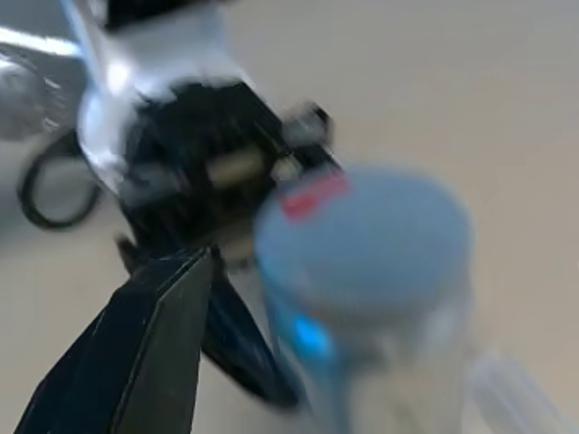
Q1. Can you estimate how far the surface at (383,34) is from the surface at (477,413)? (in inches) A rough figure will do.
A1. approximately 17 inches

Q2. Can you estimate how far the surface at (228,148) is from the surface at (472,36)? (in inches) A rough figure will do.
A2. approximately 20 inches

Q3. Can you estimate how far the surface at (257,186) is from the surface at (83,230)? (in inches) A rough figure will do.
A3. approximately 11 inches

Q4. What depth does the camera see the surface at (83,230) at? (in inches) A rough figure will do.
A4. approximately 18 inches

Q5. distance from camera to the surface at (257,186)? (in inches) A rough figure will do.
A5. approximately 8 inches

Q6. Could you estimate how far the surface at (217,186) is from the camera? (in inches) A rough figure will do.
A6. approximately 8 inches

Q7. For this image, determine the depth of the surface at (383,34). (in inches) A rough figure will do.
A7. approximately 26 inches

